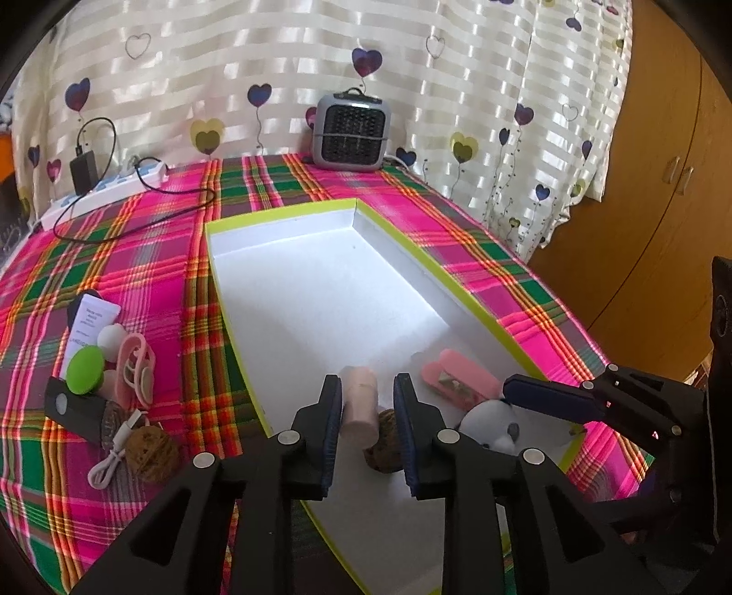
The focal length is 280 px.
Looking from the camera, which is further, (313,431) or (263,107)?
(263,107)

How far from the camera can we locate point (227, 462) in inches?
2.71

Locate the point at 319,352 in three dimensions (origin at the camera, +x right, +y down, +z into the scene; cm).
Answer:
(-2.9, 2.5, 17.4)

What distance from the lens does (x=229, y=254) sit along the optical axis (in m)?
0.224

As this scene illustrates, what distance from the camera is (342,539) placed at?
10.0 centimetres

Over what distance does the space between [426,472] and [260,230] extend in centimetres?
22.6

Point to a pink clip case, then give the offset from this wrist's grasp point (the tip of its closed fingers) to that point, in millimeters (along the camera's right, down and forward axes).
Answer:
(135, 369), offset (-132, -2, -11)

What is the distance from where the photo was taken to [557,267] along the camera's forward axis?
0.811 m

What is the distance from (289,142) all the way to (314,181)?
0.542ft

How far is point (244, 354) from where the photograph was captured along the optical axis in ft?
0.533

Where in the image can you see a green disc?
(85,370)

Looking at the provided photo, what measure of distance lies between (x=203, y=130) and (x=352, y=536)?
56.4 centimetres

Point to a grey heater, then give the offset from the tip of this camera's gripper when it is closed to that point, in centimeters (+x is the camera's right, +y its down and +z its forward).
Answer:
(351,131), offset (-2.2, -31.4, 24.2)

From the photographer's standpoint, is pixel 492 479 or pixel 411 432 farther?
pixel 411 432

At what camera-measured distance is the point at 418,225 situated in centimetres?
32.1

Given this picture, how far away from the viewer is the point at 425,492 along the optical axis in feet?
0.215

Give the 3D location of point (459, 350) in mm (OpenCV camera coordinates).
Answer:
(67, 28, 194)

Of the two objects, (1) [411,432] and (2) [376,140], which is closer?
(1) [411,432]

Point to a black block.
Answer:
(78, 408)

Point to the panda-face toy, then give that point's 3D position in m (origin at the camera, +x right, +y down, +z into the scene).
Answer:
[492,428], at (0.065, 0.060, 0.126)

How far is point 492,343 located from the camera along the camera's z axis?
17.8 cm

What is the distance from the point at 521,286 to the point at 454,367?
18.0cm

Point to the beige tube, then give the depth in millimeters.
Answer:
(360, 403), 113 millimeters
